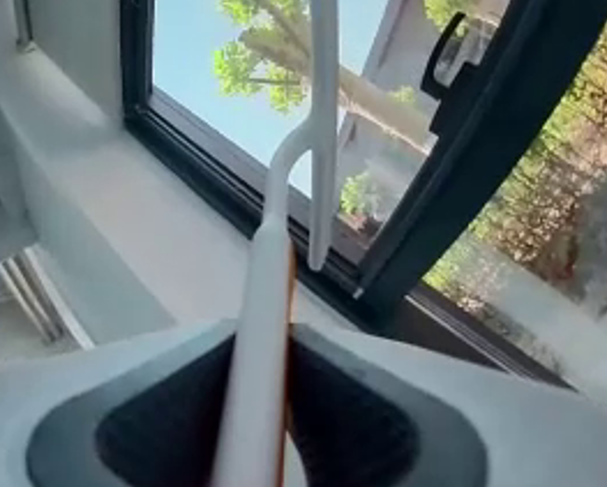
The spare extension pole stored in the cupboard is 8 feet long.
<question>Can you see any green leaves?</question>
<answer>Yes, there are green leaves outside.</answer>
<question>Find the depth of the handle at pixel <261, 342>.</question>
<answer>Around 0.102 m</answer>
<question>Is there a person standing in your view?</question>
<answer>No, there is no person in view.</answer>
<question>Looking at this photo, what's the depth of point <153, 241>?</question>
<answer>Around 0.701 m</answer>
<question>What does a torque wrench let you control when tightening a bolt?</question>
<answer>A torque wrench lets you control how much turning force is applied to the bolt.</answer>
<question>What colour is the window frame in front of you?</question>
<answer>The window frame is black.</answer>
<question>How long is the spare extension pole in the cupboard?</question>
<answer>The spare extension pole is 8 feet long.</answer>
